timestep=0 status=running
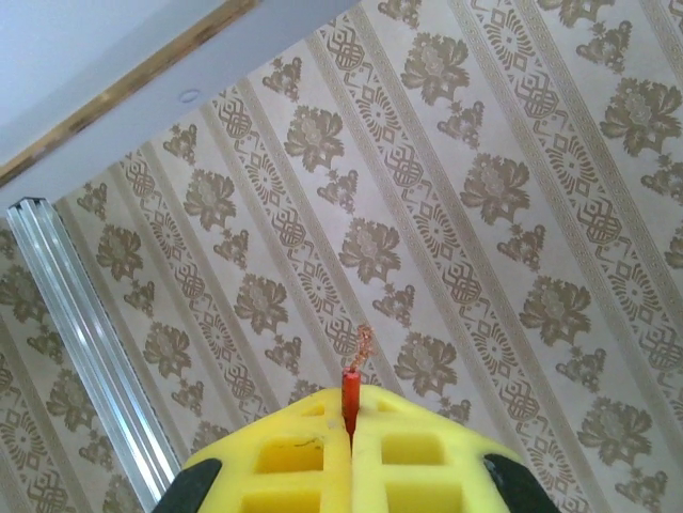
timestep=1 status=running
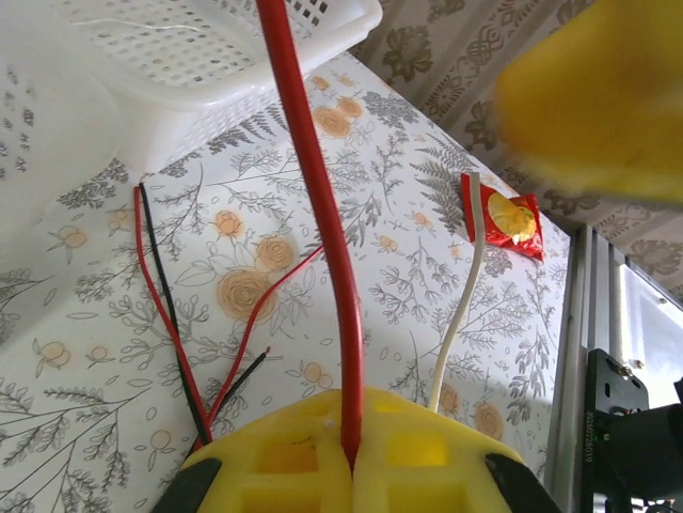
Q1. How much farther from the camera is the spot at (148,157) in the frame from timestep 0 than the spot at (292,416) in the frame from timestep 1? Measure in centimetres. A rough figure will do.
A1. 41 cm.

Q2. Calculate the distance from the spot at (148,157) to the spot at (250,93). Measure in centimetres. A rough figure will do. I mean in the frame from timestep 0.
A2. 15 cm.

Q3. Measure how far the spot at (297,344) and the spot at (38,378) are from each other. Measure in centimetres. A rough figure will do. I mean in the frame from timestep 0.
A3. 33 cm.

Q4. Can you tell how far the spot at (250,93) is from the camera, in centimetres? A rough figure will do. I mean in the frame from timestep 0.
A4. 46 cm.

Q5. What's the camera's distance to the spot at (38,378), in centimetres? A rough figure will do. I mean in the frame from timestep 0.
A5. 51 cm.

